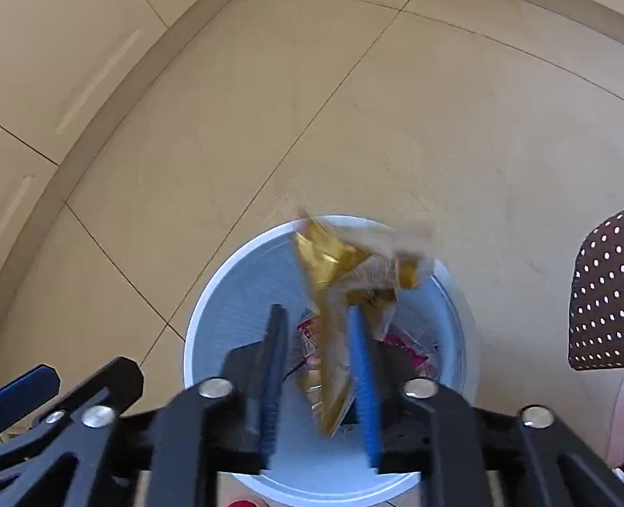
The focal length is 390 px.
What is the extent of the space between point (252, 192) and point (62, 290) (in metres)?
0.519

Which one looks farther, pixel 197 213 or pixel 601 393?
pixel 197 213

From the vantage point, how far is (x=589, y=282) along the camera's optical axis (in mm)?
201

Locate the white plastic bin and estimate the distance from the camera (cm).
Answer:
[216, 309], 34.6 cm

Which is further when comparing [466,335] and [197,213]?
[197,213]

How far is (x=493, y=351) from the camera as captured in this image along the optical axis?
48.2cm

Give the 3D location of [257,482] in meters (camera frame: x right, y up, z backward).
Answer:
(-0.045, -0.189, -0.276)

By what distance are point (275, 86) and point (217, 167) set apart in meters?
0.205

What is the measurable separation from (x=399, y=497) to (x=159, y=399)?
0.423 metres

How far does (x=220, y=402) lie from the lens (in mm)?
78

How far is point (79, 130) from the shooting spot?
2.478 ft

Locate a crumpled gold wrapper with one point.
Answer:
(347, 284)

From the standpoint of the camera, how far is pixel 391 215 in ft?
1.904

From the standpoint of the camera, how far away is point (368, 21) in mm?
713

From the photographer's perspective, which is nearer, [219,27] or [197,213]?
[197,213]

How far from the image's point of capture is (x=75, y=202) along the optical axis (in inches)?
32.32

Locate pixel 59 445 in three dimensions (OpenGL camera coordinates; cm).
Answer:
(-5.1, -4.1, -5.9)

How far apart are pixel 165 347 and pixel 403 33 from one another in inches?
29.80

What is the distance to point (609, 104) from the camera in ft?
1.663
